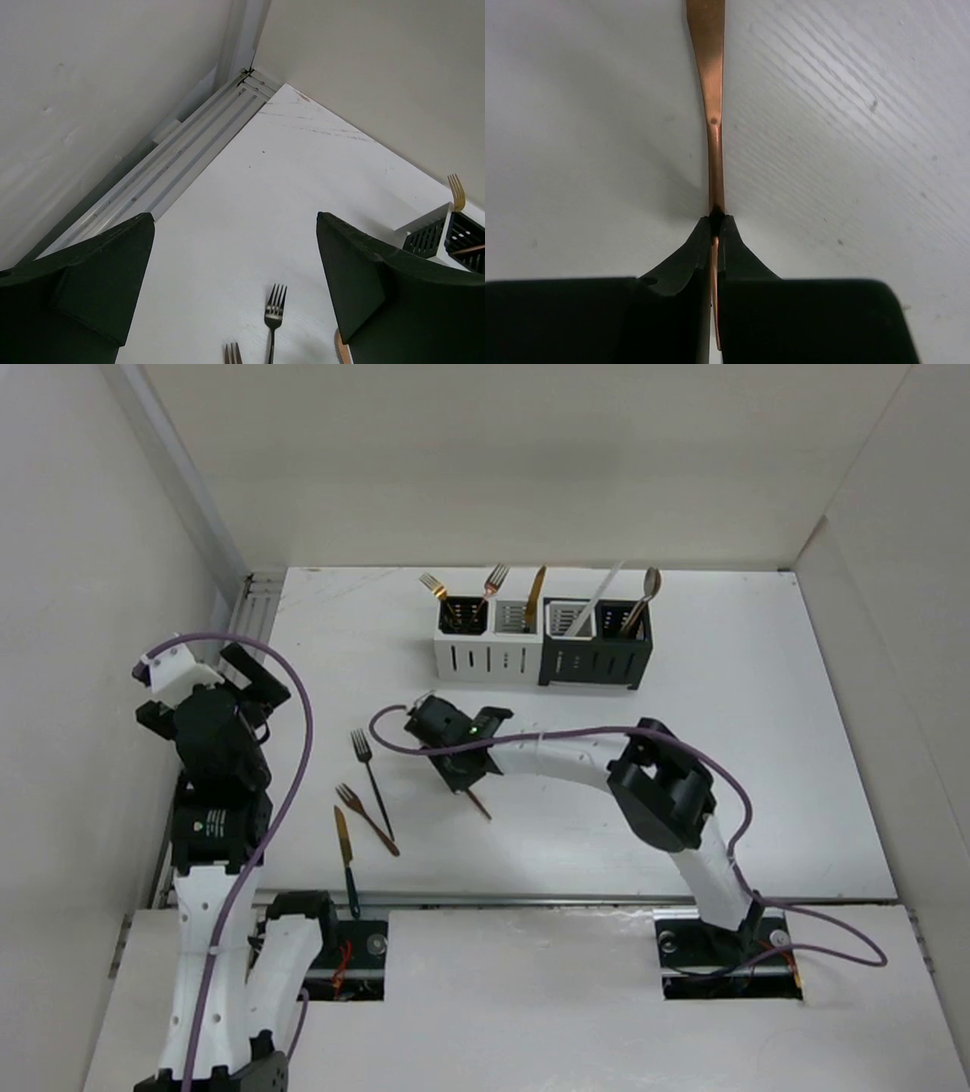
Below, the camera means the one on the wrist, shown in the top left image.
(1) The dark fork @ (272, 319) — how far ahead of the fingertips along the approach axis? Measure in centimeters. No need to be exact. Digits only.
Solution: 4
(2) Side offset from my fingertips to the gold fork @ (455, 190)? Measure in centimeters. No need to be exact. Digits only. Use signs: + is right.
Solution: 31
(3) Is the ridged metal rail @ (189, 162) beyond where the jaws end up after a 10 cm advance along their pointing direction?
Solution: yes
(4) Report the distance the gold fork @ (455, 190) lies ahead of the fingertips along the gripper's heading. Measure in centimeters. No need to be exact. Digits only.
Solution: 18
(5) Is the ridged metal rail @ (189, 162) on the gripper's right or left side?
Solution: left
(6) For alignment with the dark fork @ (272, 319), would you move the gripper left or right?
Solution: right
